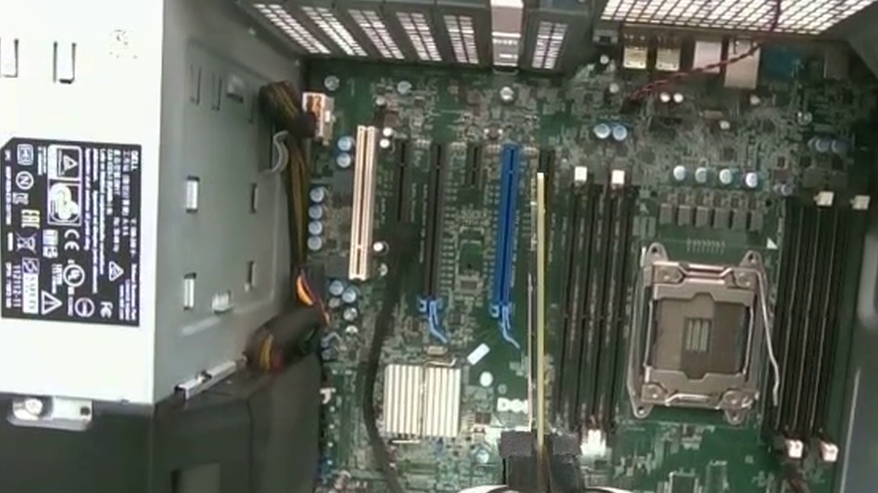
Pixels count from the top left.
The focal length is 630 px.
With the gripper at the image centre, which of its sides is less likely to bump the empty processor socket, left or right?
left
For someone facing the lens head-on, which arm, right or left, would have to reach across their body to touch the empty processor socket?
right
